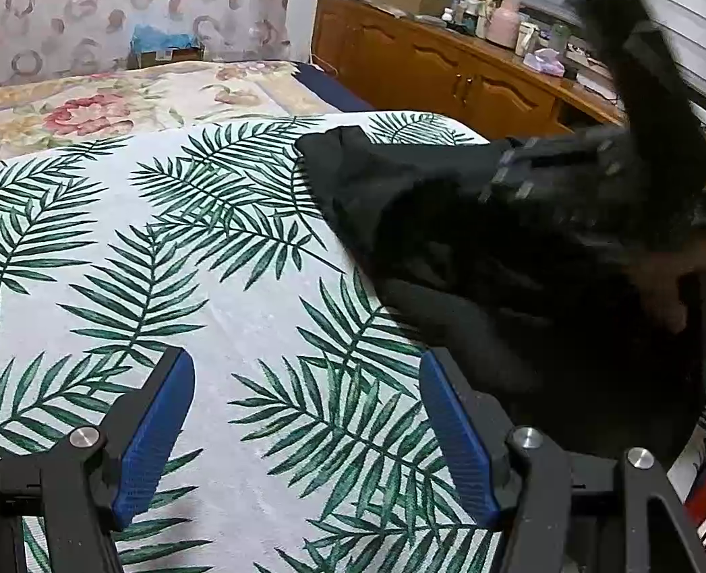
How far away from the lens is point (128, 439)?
73 mm

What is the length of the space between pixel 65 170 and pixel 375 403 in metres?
0.300

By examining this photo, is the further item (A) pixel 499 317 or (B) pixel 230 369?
(A) pixel 499 317

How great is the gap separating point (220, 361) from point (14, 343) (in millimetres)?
116

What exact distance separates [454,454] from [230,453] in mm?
115

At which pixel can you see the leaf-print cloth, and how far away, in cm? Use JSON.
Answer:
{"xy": [182, 272], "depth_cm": 23.7}

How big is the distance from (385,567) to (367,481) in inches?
1.65

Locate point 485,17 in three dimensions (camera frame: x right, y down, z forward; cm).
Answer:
(67.7, -126.2, 163.6)

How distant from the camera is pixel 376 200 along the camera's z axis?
11.06 inches

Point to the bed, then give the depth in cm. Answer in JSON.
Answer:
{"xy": [155, 96], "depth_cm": 103.2}

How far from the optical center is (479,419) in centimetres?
8.8

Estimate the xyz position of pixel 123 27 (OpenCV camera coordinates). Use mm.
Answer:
(-1078, -1232, 1499)

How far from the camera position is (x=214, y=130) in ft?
1.206

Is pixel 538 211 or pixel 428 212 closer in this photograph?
pixel 538 211

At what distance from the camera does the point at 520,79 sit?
132.6cm

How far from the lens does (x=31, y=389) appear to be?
0.507ft

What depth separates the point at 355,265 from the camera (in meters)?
0.277

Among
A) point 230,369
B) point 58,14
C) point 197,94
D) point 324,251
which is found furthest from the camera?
point 58,14

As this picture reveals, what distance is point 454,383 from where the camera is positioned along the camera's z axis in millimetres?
101
